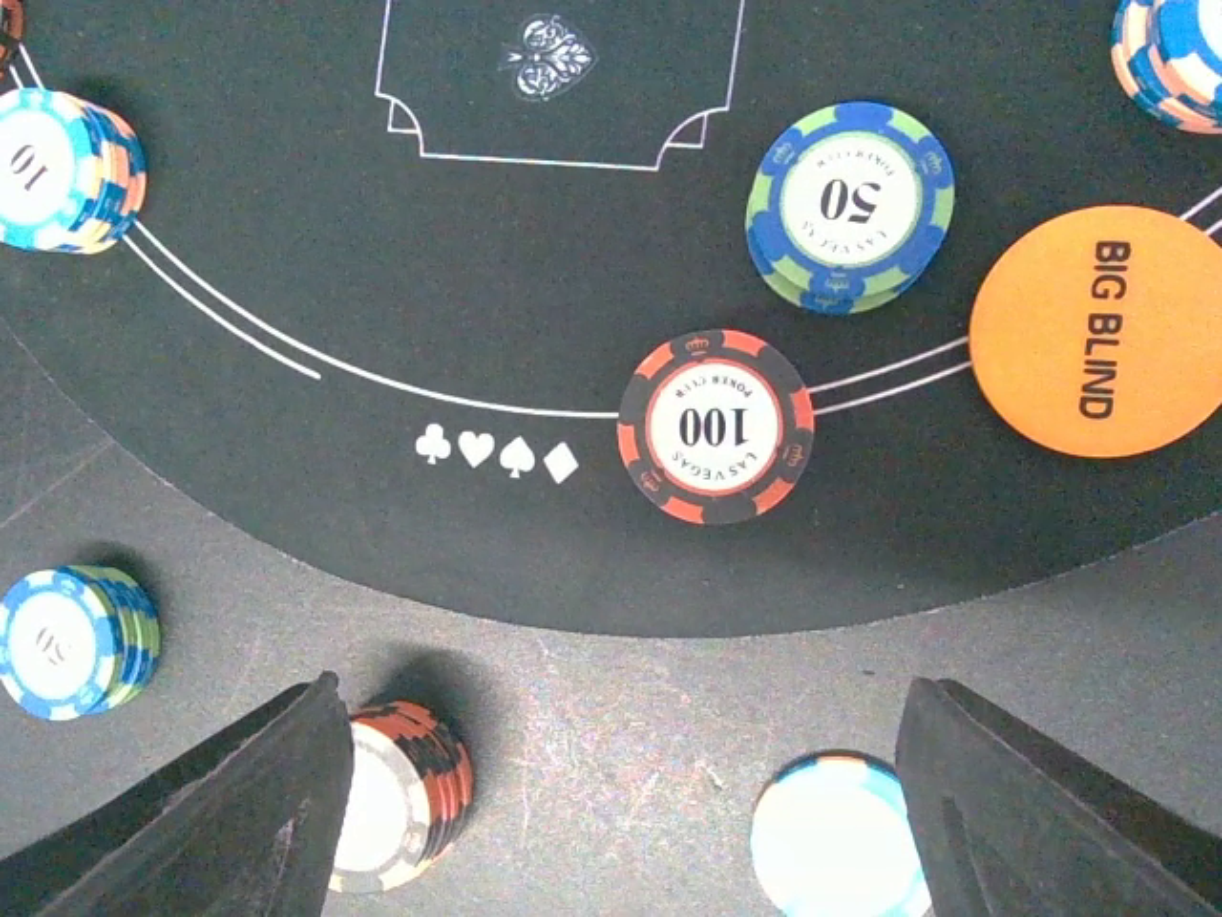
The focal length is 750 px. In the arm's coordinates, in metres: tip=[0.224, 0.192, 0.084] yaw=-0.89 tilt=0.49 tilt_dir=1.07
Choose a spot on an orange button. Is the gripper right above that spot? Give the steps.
Orange button: at (1096, 316)
Going straight down, the gripper lands at: (690, 608)
Offset right in the picture ≈ 0.080 m
Offset up in the picture ≈ 0.061 m
Picture right, in the arm's axes = (cos(yaw), sin(yaw)) = (cos(-0.89), sin(-0.89)) = (0.629, -0.777)
Picture up, in the arm's axes = (-sin(yaw), cos(yaw)) = (0.777, 0.629)
Move = offset right × picture right + offset up × picture up = 0.080 × (0.629, -0.777) + 0.061 × (0.777, 0.629) = (0.098, -0.024) m
Target = tip + move = (0.224, 0.192) + (0.098, -0.024) = (0.322, 0.168) m
Length of the move = √(0.098² + (-0.024)²) = 0.101 m
Lined up (within 0.02 m)? 0.101 ≥ 0.02, so no
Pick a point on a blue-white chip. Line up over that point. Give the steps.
Blue-white chip: at (833, 849)
Going straight down, the gripper lands at: (690, 608)
Offset right in the picture ≈ 0.031 m
Offset up in the picture ≈ -0.052 m
Picture right, in the arm's axes = (cos(yaw), sin(yaw)) = (cos(-0.89), sin(-0.89)) = (0.629, -0.777)
Picture up, in the arm's axes = (-sin(yaw), cos(yaw)) = (0.777, 0.629)
Move = offset right × picture right + offset up × picture up = 0.031 × (0.629, -0.777) + (-0.052) × (0.777, 0.629) = (-0.021, -0.057) m
Target = tip + move = (0.224, 0.192) + (-0.021, -0.057) = (0.203, 0.135) m
Length of the move = √((-0.021)² + (-0.057)²) = 0.061 m
Already lined up (within 0.02 m)? 0.061 ≥ 0.02, so no
